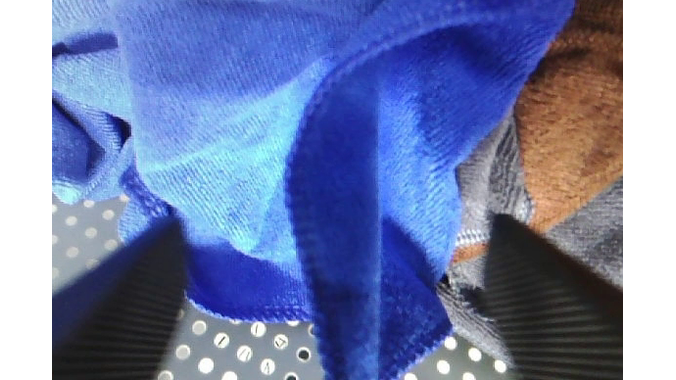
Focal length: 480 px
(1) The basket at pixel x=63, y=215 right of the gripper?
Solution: No
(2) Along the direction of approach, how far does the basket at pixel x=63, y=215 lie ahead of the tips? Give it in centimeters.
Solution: About 8.0 cm
